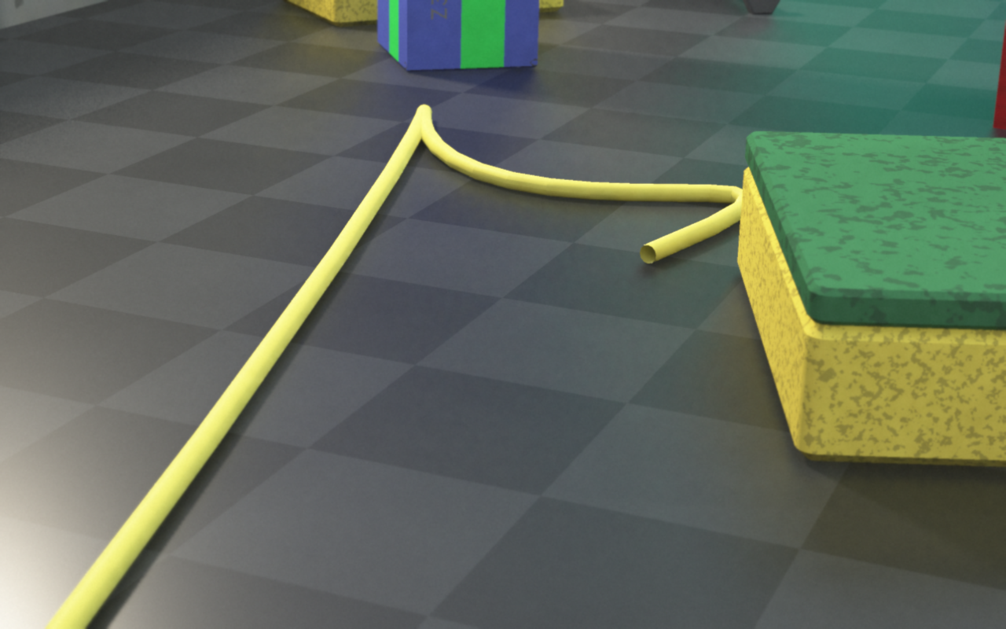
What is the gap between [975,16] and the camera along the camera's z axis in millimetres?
652

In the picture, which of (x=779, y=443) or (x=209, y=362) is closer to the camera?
(x=779, y=443)

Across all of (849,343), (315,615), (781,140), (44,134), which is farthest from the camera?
(44,134)

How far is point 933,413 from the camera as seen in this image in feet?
0.907

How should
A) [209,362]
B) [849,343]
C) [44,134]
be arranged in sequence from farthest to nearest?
1. [44,134]
2. [209,362]
3. [849,343]

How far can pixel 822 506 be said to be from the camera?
0.267 m

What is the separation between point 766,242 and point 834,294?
0.054m

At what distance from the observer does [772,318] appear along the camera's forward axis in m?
0.313

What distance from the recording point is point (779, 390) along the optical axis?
30.2cm

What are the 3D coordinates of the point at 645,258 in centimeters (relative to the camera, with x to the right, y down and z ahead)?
(3.0, -1.2, 37.5)

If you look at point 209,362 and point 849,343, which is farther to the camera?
point 209,362

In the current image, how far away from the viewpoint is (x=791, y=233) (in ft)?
0.978

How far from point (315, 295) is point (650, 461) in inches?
3.50

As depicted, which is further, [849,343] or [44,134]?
[44,134]

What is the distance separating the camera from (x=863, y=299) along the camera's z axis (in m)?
0.271

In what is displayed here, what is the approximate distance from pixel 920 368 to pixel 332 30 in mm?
362

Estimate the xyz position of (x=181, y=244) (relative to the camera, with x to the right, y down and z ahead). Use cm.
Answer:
(-6.8, -1.5, 37.8)

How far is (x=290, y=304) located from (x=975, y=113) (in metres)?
0.252

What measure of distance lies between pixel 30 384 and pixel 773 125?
24.9cm

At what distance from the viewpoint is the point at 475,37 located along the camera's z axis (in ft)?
1.778

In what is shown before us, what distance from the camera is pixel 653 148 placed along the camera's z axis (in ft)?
1.516

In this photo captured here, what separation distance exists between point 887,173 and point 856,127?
0.158 metres

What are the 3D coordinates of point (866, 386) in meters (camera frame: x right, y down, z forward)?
(0.056, 0.011, 0.275)
